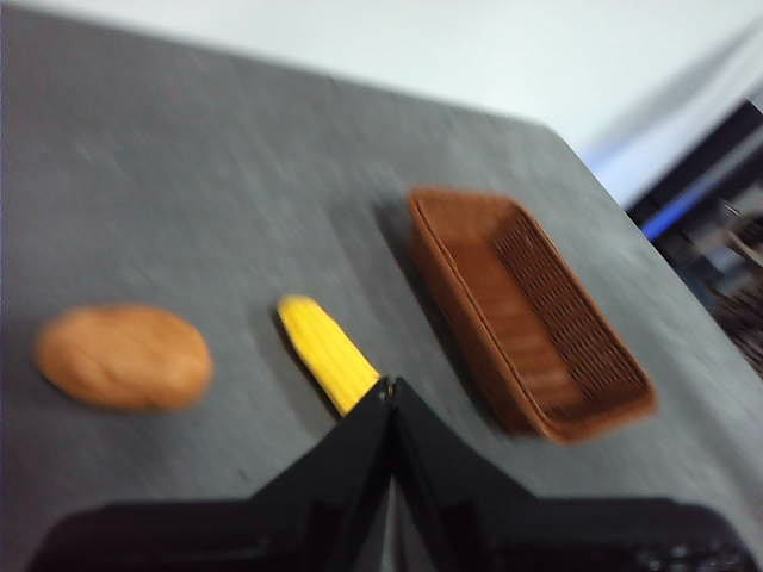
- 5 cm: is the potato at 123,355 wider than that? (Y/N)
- Y
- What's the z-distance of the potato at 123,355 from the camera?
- approx. 305 mm
